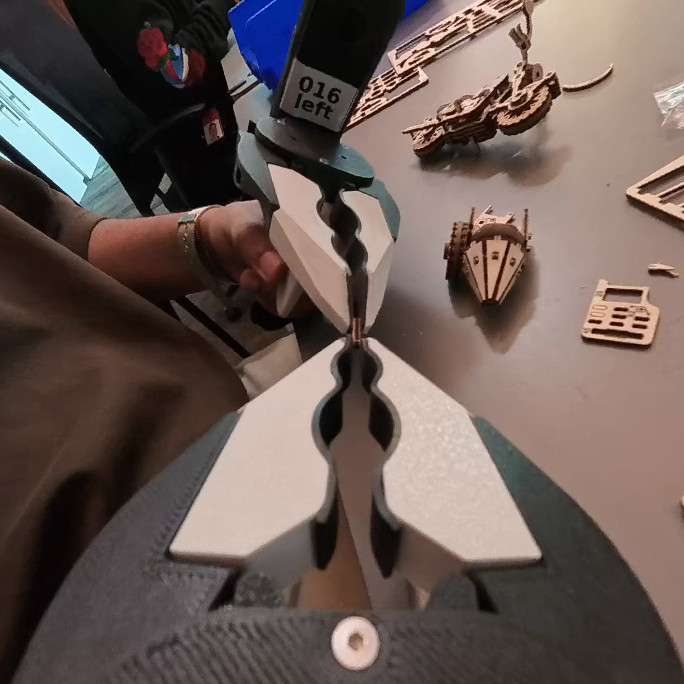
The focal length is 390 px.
How much distance separates the camera from the small cut-out panel near <619, 320>?
183 mm
How far is the desk near <547, 412> from the half-built wooden model near <489, 252>?
89 mm
Who's farther from the camera here, pixel <298, 356> or pixel <14, 385>?
pixel <298, 356>
depth check: the half-built wooden model near <489, 252> vs the desk near <547, 412>, which is farther
the half-built wooden model
Compute the depth of pixel <79, 93> in camera coordinates.
1156 mm
How far off is pixel <356, 312> from whoever took this picture?
163 mm
From the camera's viewpoint, is pixel <207, 167> closer in than pixel <69, 410>?
no
How far away does pixel <130, 365> sit from the point where this was shot?
272 mm
